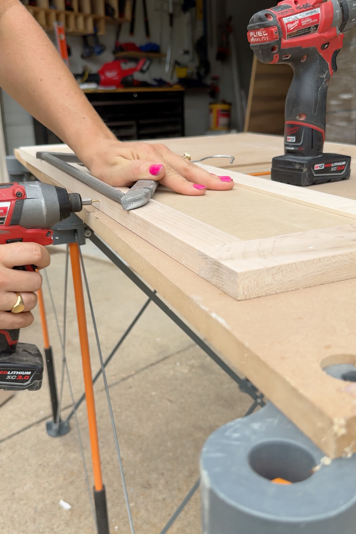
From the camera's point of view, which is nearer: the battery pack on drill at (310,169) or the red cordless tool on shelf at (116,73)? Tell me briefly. The battery pack on drill is closer.
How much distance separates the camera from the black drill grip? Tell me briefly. 886 mm, roughly.
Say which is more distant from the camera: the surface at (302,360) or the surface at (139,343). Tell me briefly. Farther: the surface at (139,343)
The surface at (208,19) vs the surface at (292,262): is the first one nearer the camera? no
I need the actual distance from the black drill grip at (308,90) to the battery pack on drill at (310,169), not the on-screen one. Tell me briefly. Somewhere around 106 mm.
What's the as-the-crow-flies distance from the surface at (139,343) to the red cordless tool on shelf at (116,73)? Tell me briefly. I'd say 1501 mm.
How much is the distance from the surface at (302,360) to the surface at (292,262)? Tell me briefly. They're about 100 mm apart.
